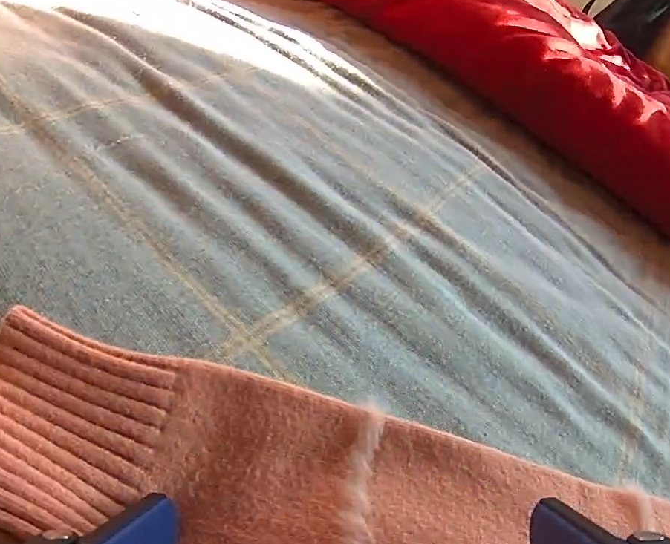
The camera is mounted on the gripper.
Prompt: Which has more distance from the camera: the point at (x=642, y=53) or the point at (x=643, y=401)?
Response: the point at (x=642, y=53)

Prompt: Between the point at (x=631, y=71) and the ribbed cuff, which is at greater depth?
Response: the point at (x=631, y=71)

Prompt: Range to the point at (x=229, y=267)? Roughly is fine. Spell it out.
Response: twenty-two centimetres

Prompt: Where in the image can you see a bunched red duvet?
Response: (x=582, y=93)

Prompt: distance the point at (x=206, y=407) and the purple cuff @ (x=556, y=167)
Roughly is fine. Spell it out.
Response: purple cuff not visible

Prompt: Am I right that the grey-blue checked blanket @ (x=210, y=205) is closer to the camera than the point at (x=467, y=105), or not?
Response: yes

